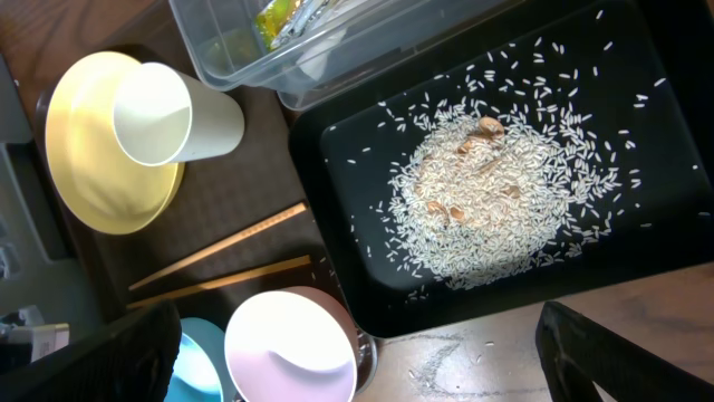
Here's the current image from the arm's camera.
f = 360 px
Which way should the gripper drift, right or left, to bump into the black tray located at (661,31)?
=> right
If I add a logo on one half, which half makes it overlap the part of the black tray located at (661,31), left or right?
=> right
If the yellow plate located at (117,193) had to be moved to sit on the centre marker, should it go right or left?
=> right
